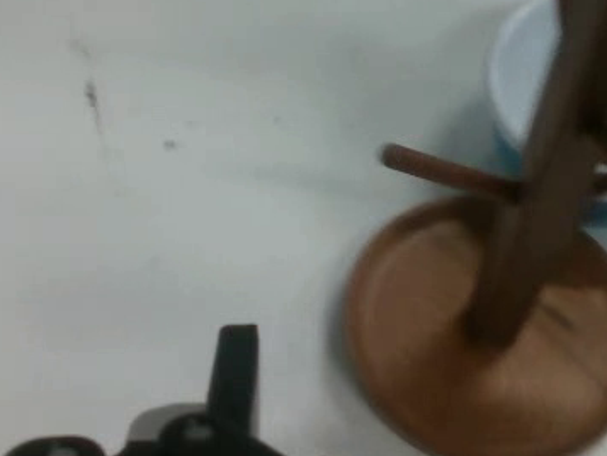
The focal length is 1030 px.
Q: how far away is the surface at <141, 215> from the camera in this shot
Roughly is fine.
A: Depth: 552mm.
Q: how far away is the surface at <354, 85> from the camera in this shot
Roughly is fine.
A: Depth: 598mm.
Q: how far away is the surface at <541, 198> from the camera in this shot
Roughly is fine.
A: Depth: 381mm.
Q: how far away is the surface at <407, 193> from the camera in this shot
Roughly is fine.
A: Depth: 559mm.
